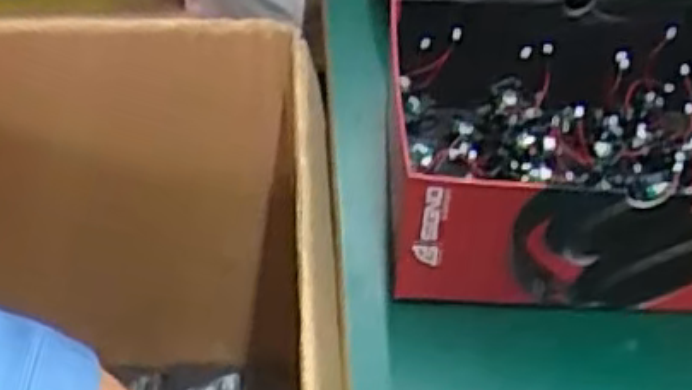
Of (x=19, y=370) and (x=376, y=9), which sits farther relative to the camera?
(x=376, y=9)

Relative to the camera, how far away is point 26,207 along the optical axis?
74.7 cm

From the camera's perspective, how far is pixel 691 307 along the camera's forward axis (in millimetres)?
555

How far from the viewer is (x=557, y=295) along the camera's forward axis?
0.554 m

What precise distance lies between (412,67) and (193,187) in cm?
18.5

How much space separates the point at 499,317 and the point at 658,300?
3.36 inches

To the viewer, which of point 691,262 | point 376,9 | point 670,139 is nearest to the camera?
point 691,262

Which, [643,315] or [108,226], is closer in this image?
[643,315]

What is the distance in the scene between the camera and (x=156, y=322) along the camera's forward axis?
0.798 meters

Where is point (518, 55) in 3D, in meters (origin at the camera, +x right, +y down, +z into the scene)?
(0.109, -0.088, 0.643)

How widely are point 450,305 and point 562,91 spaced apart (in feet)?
0.565

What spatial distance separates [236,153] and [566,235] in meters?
0.267

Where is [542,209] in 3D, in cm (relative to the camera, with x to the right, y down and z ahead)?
(9.9, 0.7, 51.2)

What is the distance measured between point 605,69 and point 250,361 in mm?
382

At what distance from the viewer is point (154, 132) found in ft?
2.313

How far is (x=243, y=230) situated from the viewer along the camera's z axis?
2.425ft

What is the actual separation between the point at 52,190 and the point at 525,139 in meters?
0.352

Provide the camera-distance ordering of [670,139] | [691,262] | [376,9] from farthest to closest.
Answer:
[376,9] → [670,139] → [691,262]

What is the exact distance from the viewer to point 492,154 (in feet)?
1.996

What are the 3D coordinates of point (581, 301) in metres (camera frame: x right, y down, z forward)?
(0.129, 0.058, 0.556)

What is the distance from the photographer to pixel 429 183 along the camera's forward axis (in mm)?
504

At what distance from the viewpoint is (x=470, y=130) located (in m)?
0.635
